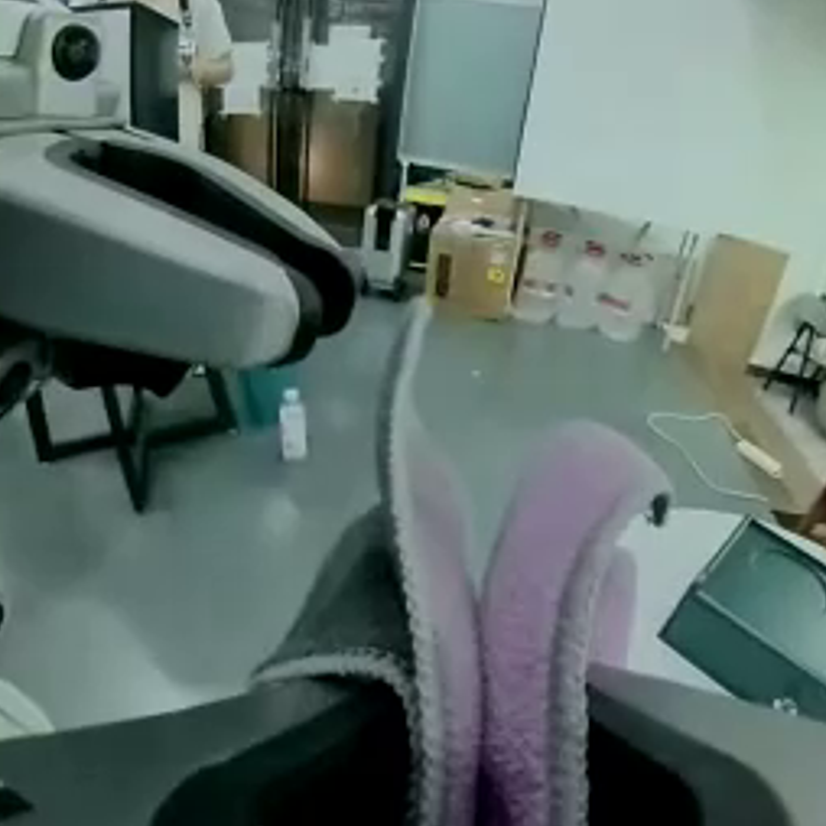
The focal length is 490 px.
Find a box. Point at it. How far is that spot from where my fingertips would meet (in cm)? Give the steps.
Where the fingertips would meet: at (449, 645), depth ~ 10.7 cm
Box: at (466, 255), depth ~ 266.9 cm
Forward = object depth - fingertip depth = 266.9 - 10.7 = 256.2 cm
Right of the fingertips ~ -7.0 cm
Down from the fingertips ~ -94.4 cm
Total distance = sqrt(forward**2 + right**2 + down**2) = sqrt(256.2**2 + (-7.0)**2 + (-94.4)**2) = 273.1 cm
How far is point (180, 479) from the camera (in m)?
1.359
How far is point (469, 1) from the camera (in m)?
2.729
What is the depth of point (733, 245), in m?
3.062
